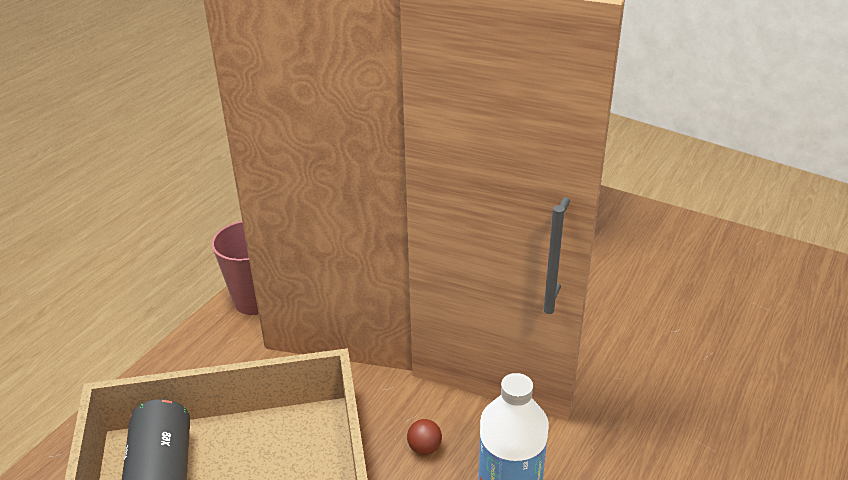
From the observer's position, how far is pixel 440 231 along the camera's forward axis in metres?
0.906

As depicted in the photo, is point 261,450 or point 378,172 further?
point 261,450

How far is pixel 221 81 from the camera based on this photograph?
87.5 centimetres

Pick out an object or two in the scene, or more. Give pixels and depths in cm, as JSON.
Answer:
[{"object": "ball", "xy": [424, 436], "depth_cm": 93.9}]

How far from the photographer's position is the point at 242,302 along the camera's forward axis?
114.3 centimetres

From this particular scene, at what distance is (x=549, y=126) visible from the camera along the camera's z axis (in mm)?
782

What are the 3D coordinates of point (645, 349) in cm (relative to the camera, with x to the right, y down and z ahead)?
(28.7, 14.2, 109.3)

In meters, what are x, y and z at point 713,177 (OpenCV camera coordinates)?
(1.056, -0.228, 3.083)

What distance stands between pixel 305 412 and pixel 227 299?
251mm

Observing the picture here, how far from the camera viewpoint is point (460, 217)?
2.901ft

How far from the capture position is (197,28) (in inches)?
167.86

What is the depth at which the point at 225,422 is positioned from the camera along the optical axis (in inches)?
39.44

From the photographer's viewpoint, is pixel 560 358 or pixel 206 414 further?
pixel 206 414

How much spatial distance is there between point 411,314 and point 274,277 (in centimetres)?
17.4

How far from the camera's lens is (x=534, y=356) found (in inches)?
37.67

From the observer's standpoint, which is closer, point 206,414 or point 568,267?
point 568,267

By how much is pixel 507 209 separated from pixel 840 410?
49.6 centimetres

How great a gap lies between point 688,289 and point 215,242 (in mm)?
655
